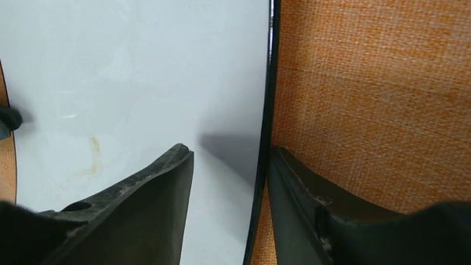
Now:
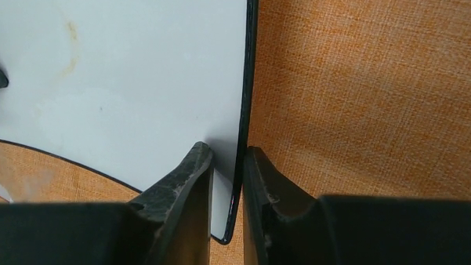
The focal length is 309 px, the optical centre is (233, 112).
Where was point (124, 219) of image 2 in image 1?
on the gripper
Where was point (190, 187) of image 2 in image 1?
on the gripper
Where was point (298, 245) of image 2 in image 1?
on the gripper
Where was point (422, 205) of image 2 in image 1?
on the gripper
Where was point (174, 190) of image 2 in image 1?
on the gripper
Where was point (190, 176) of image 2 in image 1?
on the gripper
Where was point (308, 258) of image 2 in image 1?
on the gripper
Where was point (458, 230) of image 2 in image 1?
on the gripper
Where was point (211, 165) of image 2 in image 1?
on the gripper
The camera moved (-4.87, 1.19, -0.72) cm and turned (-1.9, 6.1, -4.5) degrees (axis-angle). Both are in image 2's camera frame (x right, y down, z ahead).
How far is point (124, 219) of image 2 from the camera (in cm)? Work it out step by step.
Match in image 1: it moves with the camera, so can't triangulate
Estimated depth ≈ 3.3 cm
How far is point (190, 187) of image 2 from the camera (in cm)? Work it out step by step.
Match in image 1: it moves with the camera, so can't triangulate
Estimated depth ≈ 8.8 cm
